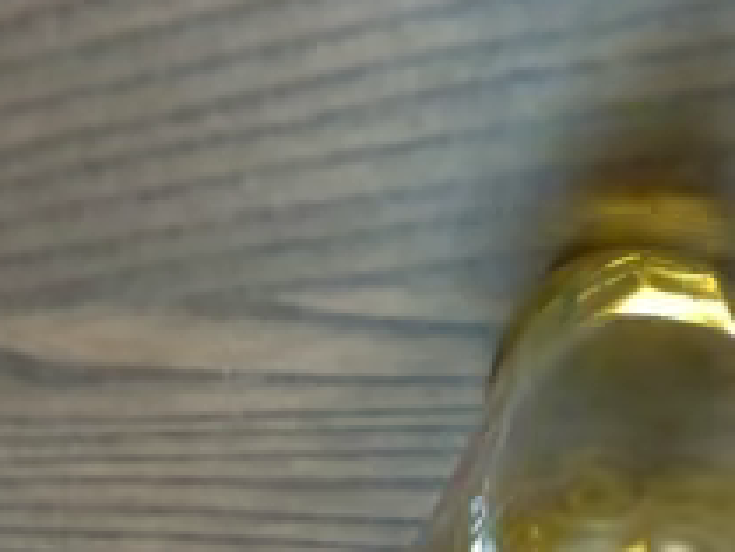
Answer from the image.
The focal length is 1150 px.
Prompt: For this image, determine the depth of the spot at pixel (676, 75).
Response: The camera is 0.191 metres from the spot at pixel (676, 75).

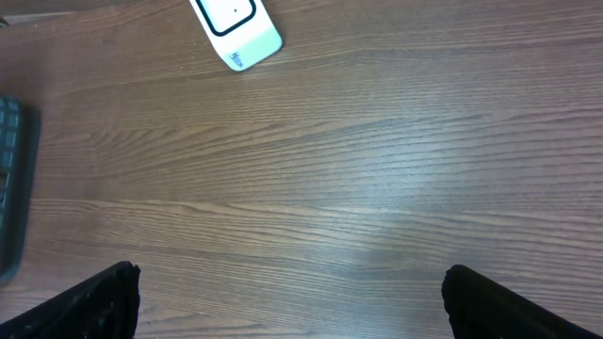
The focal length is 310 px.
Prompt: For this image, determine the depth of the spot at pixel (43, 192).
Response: The camera is 0.570 metres from the spot at pixel (43, 192).

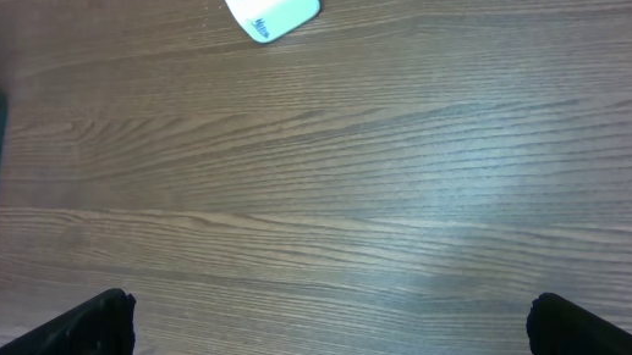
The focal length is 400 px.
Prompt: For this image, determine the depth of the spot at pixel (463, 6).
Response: The camera is 0.404 metres from the spot at pixel (463, 6).

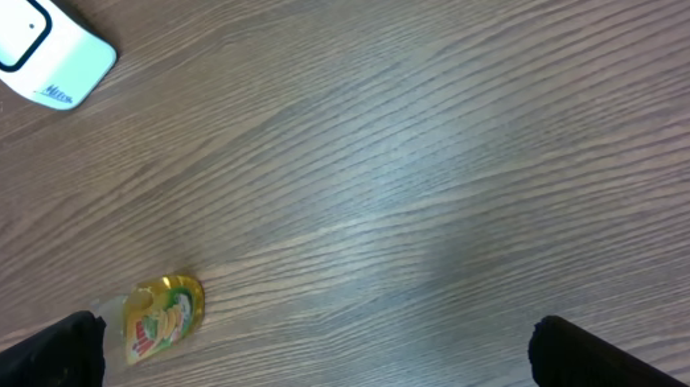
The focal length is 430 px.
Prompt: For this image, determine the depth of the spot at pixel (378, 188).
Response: The camera is 0.386 metres from the spot at pixel (378, 188).

